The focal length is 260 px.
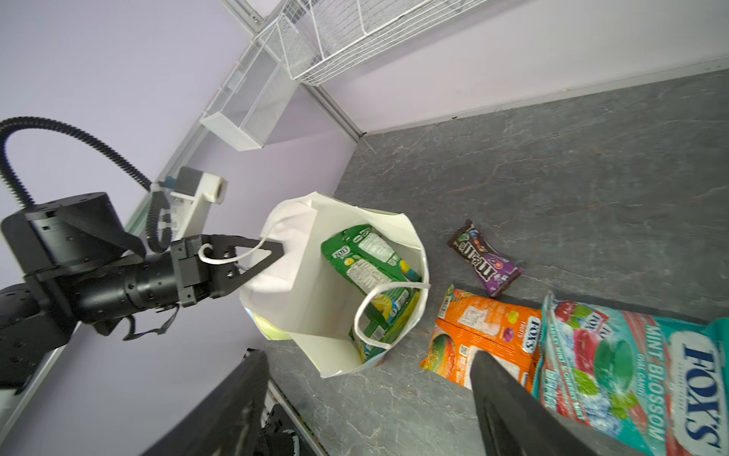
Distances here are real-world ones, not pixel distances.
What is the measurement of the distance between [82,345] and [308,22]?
804mm

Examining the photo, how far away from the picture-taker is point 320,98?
2.657ft

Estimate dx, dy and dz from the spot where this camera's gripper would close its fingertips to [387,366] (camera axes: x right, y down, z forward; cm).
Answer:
(3.8, 18.9, 35.9)

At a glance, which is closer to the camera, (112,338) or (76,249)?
(76,249)

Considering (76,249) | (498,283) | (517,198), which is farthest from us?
(517,198)

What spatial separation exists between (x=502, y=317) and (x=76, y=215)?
1.578 ft

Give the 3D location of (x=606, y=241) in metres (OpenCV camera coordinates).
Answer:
(0.322, 0.025, 0.342)

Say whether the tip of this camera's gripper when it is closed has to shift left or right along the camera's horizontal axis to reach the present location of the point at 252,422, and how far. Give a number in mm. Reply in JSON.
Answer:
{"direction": "left", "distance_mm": 39}

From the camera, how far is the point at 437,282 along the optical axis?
46.5 cm

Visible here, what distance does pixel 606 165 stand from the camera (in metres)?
0.382

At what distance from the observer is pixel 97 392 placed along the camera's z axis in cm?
53.5

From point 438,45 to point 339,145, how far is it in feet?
1.430

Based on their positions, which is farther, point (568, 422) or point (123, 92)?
point (123, 92)

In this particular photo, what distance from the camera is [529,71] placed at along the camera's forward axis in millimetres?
483

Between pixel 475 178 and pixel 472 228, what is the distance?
12.6 centimetres

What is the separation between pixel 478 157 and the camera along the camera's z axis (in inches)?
20.94

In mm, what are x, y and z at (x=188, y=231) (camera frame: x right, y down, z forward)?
(-201, 11, 288)

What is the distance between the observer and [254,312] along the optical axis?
291 millimetres

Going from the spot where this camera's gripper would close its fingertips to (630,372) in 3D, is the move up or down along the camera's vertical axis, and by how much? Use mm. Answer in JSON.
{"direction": "down", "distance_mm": 91}

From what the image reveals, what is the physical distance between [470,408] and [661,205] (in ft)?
1.143

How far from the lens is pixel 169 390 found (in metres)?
0.620

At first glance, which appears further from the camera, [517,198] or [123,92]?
[123,92]

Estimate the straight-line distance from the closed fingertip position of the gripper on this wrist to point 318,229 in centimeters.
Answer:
26.6

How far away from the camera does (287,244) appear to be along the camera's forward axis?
13.04 inches

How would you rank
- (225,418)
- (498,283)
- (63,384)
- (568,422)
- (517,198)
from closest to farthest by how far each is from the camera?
(225,418) < (568,422) < (498,283) < (517,198) < (63,384)

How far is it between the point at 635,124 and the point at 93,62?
94.5cm

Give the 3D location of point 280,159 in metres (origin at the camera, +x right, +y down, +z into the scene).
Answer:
(-0.250, -0.171, 0.747)
